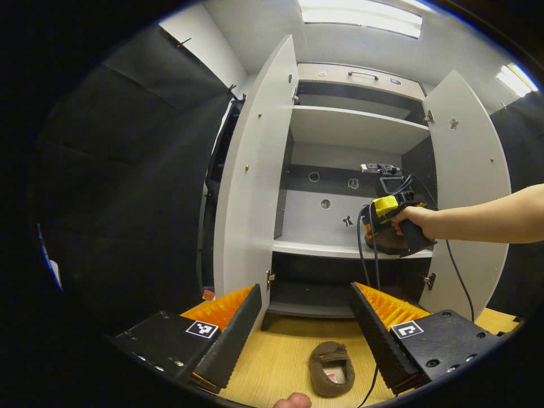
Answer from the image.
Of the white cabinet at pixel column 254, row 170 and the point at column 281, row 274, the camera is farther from the point at column 281, row 274.
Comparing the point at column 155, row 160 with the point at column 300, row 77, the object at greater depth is the point at column 155, row 160.
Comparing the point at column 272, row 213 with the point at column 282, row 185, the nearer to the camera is the point at column 272, row 213.
